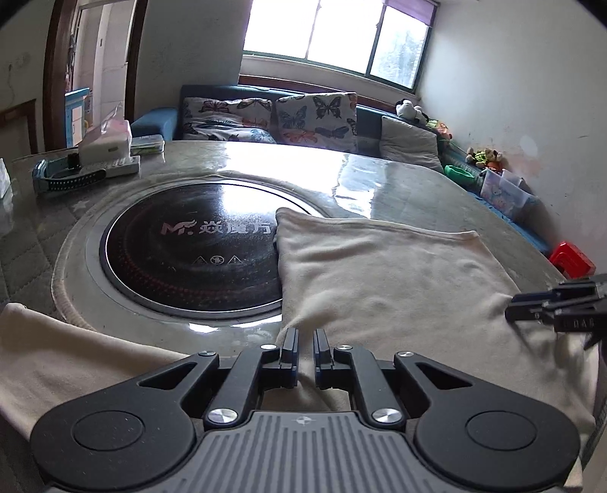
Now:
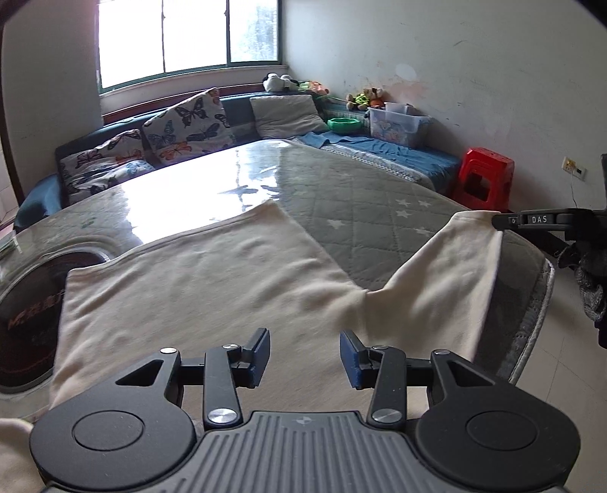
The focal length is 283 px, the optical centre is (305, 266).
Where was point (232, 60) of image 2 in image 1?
[371, 72]
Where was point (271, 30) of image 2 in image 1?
[413, 57]
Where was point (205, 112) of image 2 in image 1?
[340, 112]
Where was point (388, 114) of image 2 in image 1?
[502, 181]
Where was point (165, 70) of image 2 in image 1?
[307, 57]
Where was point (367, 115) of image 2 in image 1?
[482, 174]
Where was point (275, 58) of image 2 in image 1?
[410, 86]
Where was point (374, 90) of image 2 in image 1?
[495, 152]
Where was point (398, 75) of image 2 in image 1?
[521, 147]
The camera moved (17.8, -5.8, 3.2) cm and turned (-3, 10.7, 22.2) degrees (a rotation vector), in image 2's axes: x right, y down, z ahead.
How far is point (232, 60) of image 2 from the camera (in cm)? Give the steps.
In image 1: (371, 72)
Lens distortion: too large to triangulate
Depth by eye ≈ 235.8 cm
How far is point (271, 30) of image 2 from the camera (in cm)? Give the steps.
In image 1: (413, 57)
Lens distortion: too large to triangulate
Depth by eye ≈ 236.6 cm
